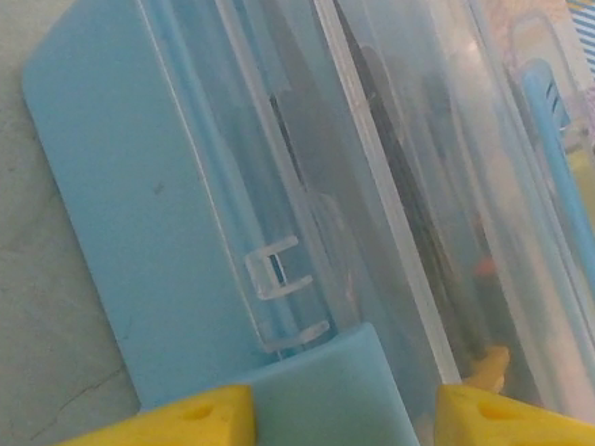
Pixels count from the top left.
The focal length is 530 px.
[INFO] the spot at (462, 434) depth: 7.3cm
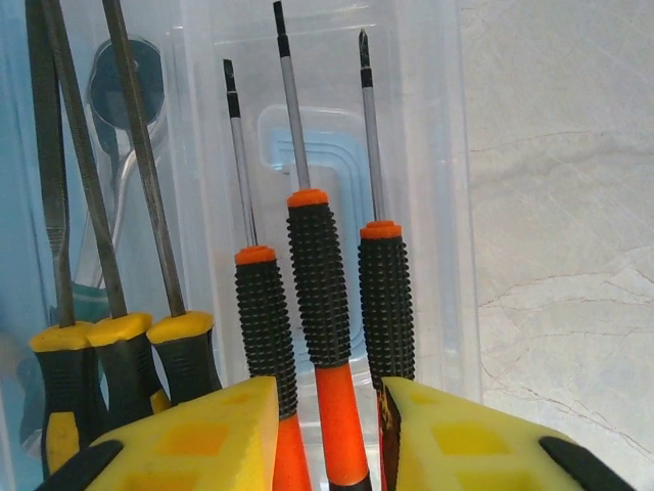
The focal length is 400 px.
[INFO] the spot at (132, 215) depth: 22.5cm
